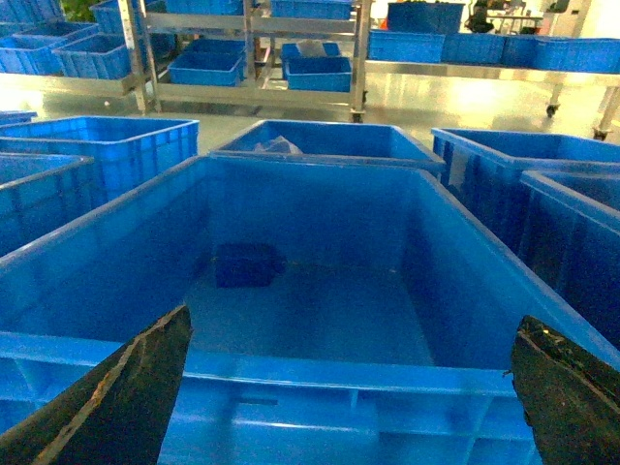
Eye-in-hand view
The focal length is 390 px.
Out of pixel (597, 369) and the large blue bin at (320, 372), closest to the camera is pixel (597, 369).
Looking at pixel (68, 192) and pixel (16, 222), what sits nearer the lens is pixel (16, 222).
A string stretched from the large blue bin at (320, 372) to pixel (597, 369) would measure 99 millimeters.
